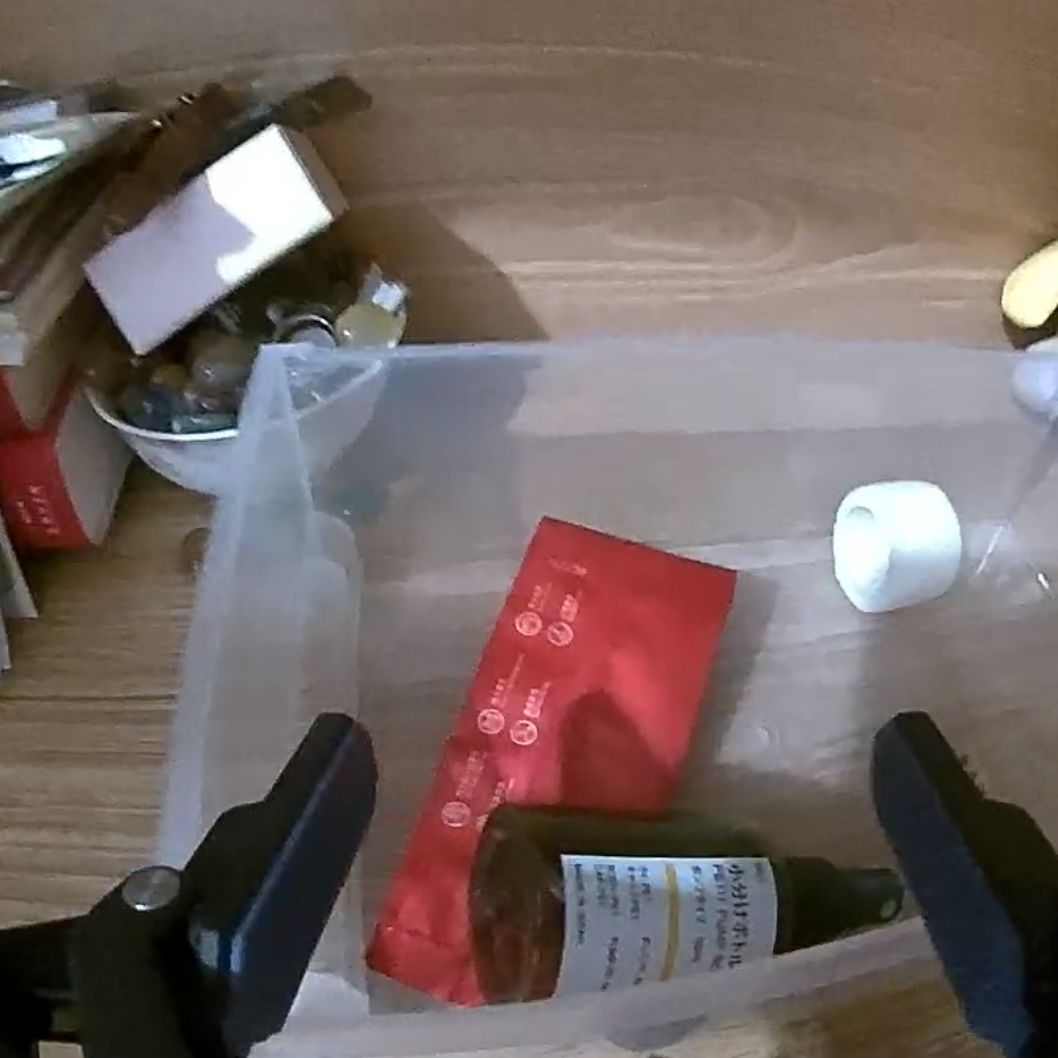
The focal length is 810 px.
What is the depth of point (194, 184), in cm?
18.9
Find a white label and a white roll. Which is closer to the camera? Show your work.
White label: at (643, 921), depth ≈ 12.5 cm
White roll: at (900, 534), depth ≈ 22.6 cm
Depths: 12.5 < 22.6
Closer to the camera: white label
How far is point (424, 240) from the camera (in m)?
0.290
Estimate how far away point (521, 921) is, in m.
0.129
